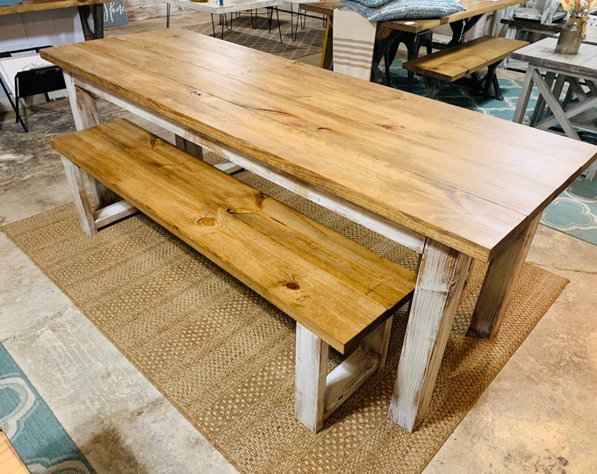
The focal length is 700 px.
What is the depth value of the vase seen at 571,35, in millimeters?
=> The camera is 4146mm from the vase seen at 571,35.
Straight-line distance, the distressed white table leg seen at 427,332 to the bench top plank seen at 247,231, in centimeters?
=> They're about 75.2cm apart.
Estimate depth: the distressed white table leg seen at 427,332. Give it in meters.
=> I'd estimate 2.260m.
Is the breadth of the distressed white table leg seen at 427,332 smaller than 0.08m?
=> No.
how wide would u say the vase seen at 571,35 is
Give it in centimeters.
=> About 13.3cm across.
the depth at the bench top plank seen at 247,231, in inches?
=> Roughly 100.8in from the viewpoint.
